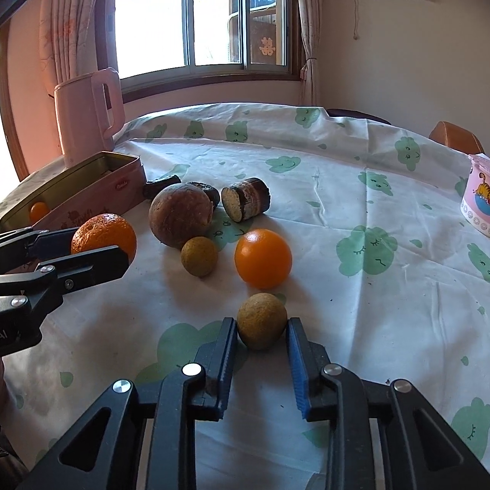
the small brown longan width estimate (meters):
0.028
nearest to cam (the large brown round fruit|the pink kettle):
large brown round fruit
